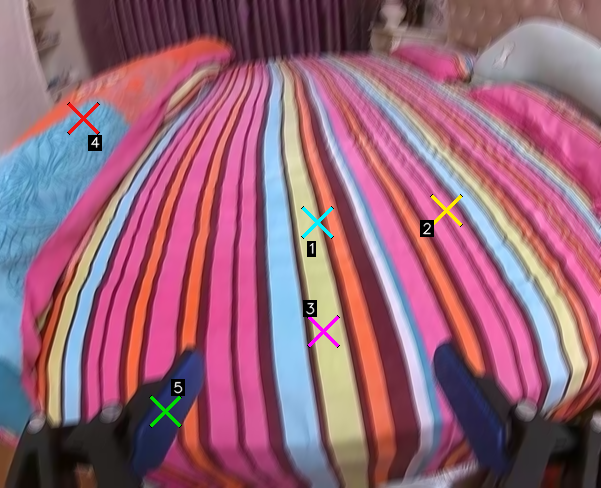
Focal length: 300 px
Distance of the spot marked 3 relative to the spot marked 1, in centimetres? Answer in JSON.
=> {"answer_cm": 15.4}
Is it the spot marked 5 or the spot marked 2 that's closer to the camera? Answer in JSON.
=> {"answer": "spot marked 5"}
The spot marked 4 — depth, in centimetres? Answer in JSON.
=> {"answer_cm": 46.8}
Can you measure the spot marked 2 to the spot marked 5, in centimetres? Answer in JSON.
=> {"answer_cm": 39.4}
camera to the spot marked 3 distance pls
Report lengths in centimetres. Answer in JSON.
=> {"answer_cm": 27.0}
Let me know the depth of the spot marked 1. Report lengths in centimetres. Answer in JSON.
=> {"answer_cm": 37.9}
